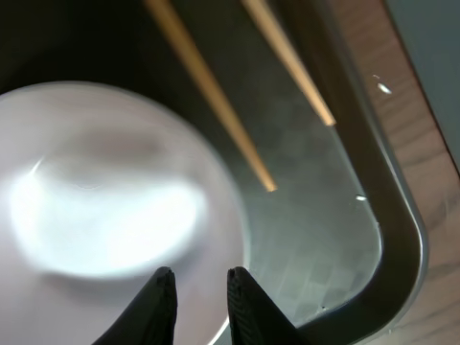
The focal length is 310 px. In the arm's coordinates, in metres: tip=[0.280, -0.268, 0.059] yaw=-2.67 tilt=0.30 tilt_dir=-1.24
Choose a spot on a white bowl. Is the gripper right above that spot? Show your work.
White bowl: at (73, 195)
Going straight down, the gripper lands at: (190, 221)
Error right in the picture: about -0.058 m
Error up in the picture: about 0.014 m
Picture right, in the arm's axes = (cos(yaw), sin(yaw)) = (cos(-2.67), sin(-2.67)) = (-0.891, -0.454)
Picture up, in the arm's axes = (-sin(yaw), cos(yaw)) = (0.454, -0.891)
Move = error right * picture right + error up * picture up = -0.058 * (-0.891, -0.454) + 0.014 * (0.454, -0.891) = (0.058, 0.014) m
Target = tip + move = (0.280, -0.268) + (0.058, 0.014) = (0.338, -0.254) m
Distance to move = sqrt(0.058^2 + 0.014^2) = 0.060 m
Lined up (within 0.02 m)? 0.060 >= 0.02, so no
